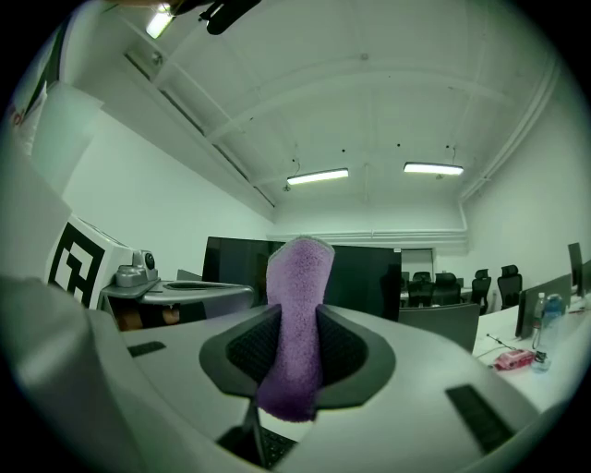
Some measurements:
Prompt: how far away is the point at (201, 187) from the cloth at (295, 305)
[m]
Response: 2.910 m.

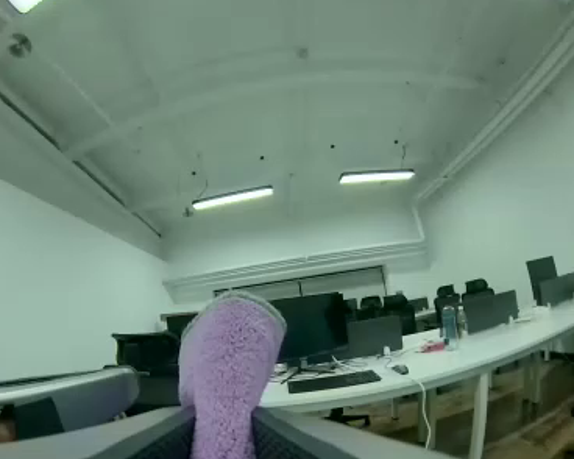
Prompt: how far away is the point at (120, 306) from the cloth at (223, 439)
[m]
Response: 3.464 m.

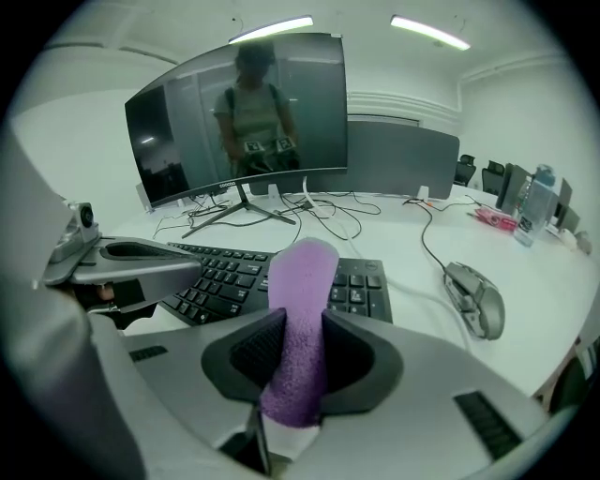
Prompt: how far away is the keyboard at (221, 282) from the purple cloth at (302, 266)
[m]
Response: 0.117 m.

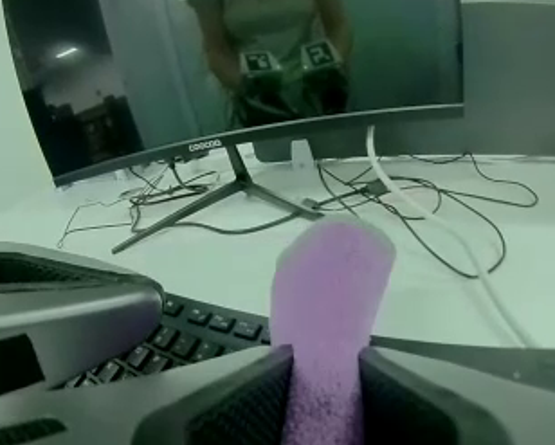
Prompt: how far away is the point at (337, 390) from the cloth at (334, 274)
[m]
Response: 0.047 m.

